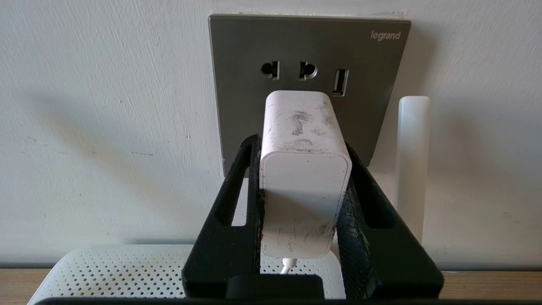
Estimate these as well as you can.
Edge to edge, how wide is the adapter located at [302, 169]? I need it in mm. approx. 31 mm
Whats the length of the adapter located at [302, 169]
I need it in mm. approx. 75 mm
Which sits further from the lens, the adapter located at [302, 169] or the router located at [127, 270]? the router
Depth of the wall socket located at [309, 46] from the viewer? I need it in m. approx. 0.127 m
